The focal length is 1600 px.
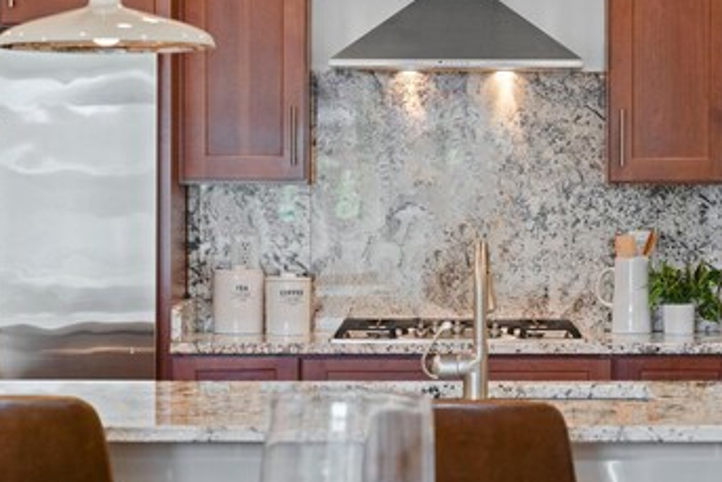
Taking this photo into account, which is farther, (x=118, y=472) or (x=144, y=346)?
(x=144, y=346)

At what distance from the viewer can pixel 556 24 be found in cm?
505

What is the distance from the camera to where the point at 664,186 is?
5.18 metres

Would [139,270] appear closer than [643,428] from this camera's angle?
No

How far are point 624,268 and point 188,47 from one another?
6.80ft

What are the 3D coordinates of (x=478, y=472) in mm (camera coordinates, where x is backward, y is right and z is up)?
(-2531, 186, -365)

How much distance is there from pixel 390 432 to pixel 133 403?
1.83 meters

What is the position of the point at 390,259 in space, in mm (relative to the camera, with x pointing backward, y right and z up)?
(-5257, 97, -62)

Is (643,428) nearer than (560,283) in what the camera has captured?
Yes

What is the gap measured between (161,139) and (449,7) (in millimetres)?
983

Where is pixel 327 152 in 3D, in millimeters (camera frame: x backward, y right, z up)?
(-5255, -110, 289)

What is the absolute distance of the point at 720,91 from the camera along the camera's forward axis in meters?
4.84

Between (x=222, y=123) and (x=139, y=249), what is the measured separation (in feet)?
1.65

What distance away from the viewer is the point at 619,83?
4.88 m

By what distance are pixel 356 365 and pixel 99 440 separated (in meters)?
2.08

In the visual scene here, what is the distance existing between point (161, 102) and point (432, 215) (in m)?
1.00

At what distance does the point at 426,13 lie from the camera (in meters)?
4.94

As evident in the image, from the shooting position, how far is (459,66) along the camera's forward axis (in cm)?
484

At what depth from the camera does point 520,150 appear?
523 centimetres

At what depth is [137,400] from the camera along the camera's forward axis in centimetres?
327

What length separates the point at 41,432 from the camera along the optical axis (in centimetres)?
269
